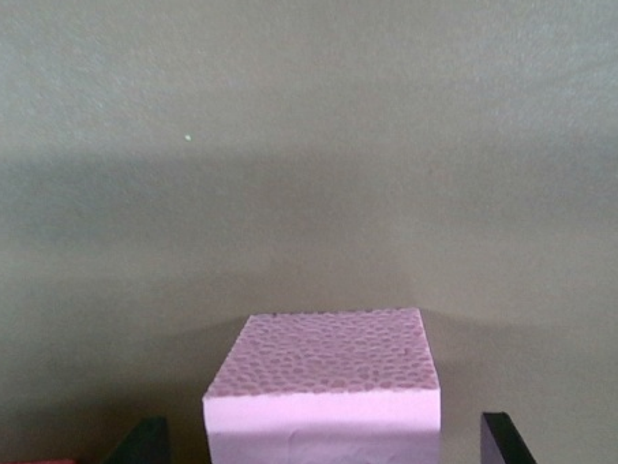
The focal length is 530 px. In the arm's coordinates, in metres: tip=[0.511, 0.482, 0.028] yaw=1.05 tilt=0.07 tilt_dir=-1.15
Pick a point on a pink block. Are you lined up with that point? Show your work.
Pink block: at (326, 429)
Where the gripper would land: (326, 423)
Offset right in the image ≈ 0.004 m
Offset up in the image ≈ 0.021 m
Image right, in the arm's axes = (cos(yaw), sin(yaw)) = (cos(1.05), sin(1.05)) = (0.498, 0.867)
Image up, in the arm's axes = (-sin(yaw), cos(yaw)) = (-0.867, 0.498)
Move = offset right * image right + offset up * image up = 0.004 * (0.498, 0.867) + 0.021 * (-0.867, 0.498) = (-0.016, 0.014) m
Goal = tip + move = (0.511, 0.482) + (-0.016, 0.014) = (0.495, 0.496) m
Length of the move = sqrt((-0.016)^2 + 0.014^2) = 0.021 m
Lined up (within 0.02 m)? 0.021 >= 0.02, so no
